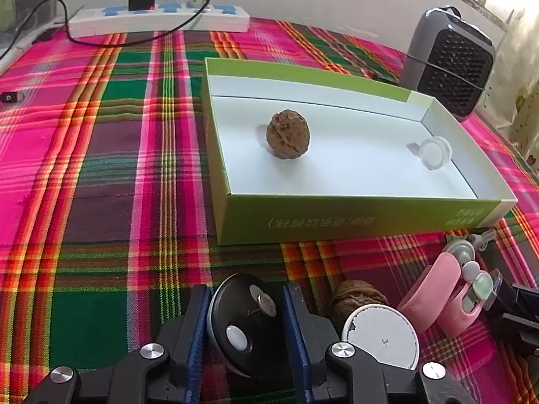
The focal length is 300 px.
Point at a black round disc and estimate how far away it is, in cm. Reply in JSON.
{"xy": [246, 324], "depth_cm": 10.2}
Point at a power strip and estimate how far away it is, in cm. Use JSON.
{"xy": [157, 19], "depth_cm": 32.9}
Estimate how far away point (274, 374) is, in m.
0.100
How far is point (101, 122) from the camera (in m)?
0.195
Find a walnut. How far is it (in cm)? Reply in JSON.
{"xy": [288, 135], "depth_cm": 18.0}
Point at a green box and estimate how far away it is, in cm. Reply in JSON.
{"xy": [344, 221], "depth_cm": 14.7}
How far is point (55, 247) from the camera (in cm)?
13.0
